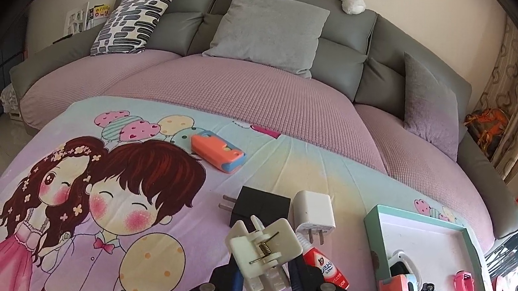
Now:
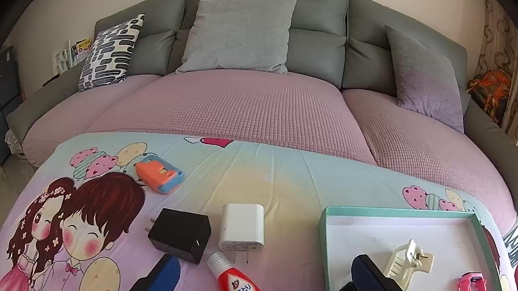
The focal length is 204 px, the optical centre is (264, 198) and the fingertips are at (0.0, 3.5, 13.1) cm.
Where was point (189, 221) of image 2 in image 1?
[277, 202]
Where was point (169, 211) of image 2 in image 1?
[250, 189]
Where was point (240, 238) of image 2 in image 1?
[320, 222]
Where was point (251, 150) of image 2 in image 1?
[301, 146]
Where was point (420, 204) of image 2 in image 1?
[426, 214]
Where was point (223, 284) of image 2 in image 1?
[310, 261]
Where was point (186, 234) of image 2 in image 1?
[276, 213]
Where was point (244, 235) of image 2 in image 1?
[323, 219]
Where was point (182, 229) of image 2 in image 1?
[272, 208]
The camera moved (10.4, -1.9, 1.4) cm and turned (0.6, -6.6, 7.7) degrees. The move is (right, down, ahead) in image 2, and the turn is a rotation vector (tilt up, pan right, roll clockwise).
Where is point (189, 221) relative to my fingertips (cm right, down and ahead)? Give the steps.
In image 1: (277, 202)
Lens distortion: small
With the camera's turn undone = (277, 202) rotated by (-0.6, 6.6, -7.7) degrees = (301, 201)
Parallax in x = 301 - 189 = 112 px
Pixels from centre = 301 - 264 = 37 px
Depth = (focal length * move right - pixels from centre * move ahead) / parallax = (204 * 10.4 - 37 * 1.4) / 112 = (2121.6 - 51.8) / 112 = 2069.8 / 112 = 18.5 cm
Right of the camera ~ -7.2 cm
Down from the camera ~ 2.2 cm
Offset = (right, down, depth) - fingertips = (-7.2, 2.2, 18.5) - (0.0, 3.5, 13.1) = (-7.2, -1.3, 5.4) cm
Is that point where the fingertips would close? no
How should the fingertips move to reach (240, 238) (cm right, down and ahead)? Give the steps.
In image 1: (320, 222)
Lens distortion: small
With the camera's turn undone = (320, 222) rotated by (-0.6, 6.6, -7.7) degrees = (349, 216)
Parallax in x = 349 - 240 = 109 px
Pixels from centre = 349 - 264 = 85 px
Depth = (focal length * move right - pixels from centre * move ahead) / parallax = (204 * 10.4 - 85 * 1.4) / 109 = (2121.6 - 119) / 109 = 2002.6 / 109 = 18.4 cm
Right of the camera = (x - centre x) * depth / focal length = (240 - 264) * 18.4 / 204 = -2.2 cm
Down from the camera = (y - centre y) * depth / focal length = (238 - 198) * 18.4 / 204 = 3.6 cm
Offset = (right, down, depth) - fingertips = (-2.2, 3.6, 18.4) - (0.0, 3.5, 13.1) = (-2.2, 0.1, 5.3) cm
Is that point where the fingertips would close? no
